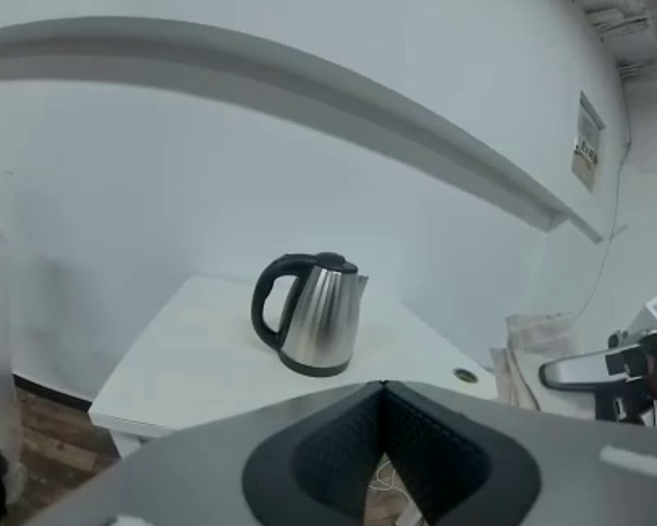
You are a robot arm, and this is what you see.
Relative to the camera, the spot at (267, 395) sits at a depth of 37.3 cm.
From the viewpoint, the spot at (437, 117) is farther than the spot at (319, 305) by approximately 25.0 cm.
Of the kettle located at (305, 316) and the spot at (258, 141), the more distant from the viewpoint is the spot at (258, 141).
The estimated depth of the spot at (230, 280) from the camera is 82.2 cm.
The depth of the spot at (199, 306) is 61.1 cm.
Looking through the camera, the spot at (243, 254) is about 81.0 cm away.
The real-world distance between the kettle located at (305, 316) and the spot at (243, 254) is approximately 46.9 cm.
